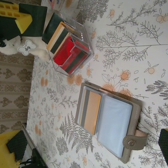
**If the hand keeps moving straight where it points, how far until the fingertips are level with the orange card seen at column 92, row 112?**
165 mm

